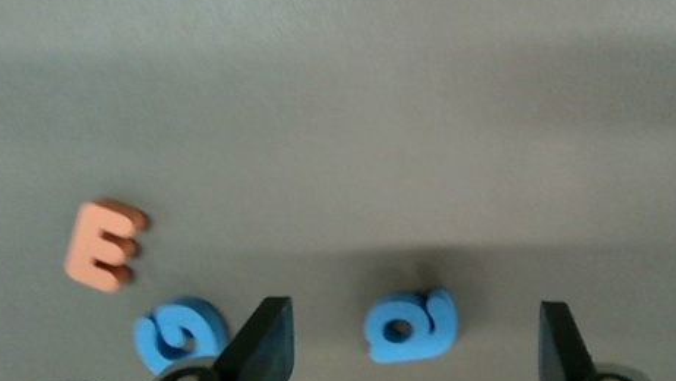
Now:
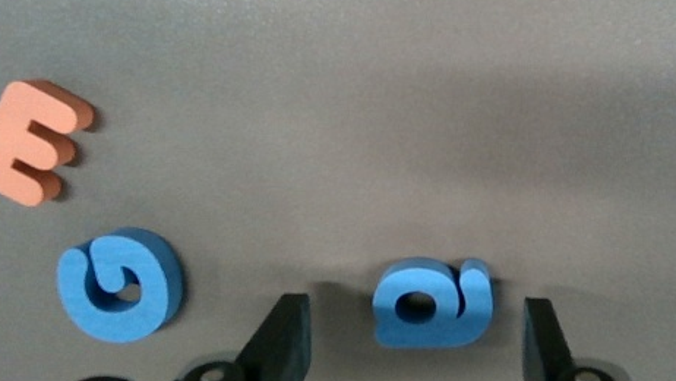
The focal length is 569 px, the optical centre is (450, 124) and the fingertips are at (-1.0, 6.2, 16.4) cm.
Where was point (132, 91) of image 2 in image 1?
[168, 194]
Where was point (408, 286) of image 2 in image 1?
[389, 316]
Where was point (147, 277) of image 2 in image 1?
[198, 332]
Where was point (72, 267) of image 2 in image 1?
[144, 331]
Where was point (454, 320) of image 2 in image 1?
[428, 337]
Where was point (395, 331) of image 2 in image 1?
[385, 350]
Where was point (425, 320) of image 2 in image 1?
[406, 339]
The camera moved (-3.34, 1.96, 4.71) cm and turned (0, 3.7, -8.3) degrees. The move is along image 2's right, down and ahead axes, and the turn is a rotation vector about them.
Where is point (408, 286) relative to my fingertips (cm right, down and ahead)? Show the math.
Same point in image 1: (389, 316)
Lens distortion: small
With the camera's turn undone = (389, 316) rotated by (0, -3.7, 8.3) degrees = (324, 304)
Disparity in x = 324 - 408 = -84 px
Pixels from centre = 324 - 450 = -126 px
Depth = (focal length · move right - pixels from centre · move ahead) / disparity = (569 · (-3.34) - (-126) · 4.71) / (-84) = (-1900.46 - (-593.46)) / (-84) = -1307 / (-84) = 15.6 cm
Right of the camera = (x - centre x) · depth / focal length = (408 - 450) · 15.6 / 569 = -1.2 cm
Down from the camera = (y - centre y) · depth / focal length = (286 - 124) · 15.6 / 569 = 4.4 cm
From the fingertips = (right, down, depth) - fingertips = (-1.2, 4.4, 15.6) - (-1.0, 6.2, 16.4) = (-0.2, -1.8, -0.8) cm
Between the fingers? no
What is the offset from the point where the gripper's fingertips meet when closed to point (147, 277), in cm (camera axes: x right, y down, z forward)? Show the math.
Same point in image 1: (198, 332)
Lens distortion: small
With the camera's turn undone = (198, 332) rotated by (0, -3.7, 8.3) degrees = (124, 296)
Disparity in x = 124 - 147 = -23 px
Pixels from centre = 124 - 450 = -326 px
Depth = (focal length · move right - pixels from centre · move ahead) / disparity = (569 · (-3.34) - (-326) · 4.71) / (-23) = (-1900.46 - (-1535.46)) / (-23) = -365 / (-23) = 15.9 cm
Right of the camera ≈ -8.6 cm
Down from the camera ≈ 4.4 cm
From the fingertips = (right, down, depth) - fingertips = (-8.6, 4.4, 15.9) - (-1.0, 6.2, 16.4) = (-7.6, -1.8, -0.5) cm
Between the fingers? no
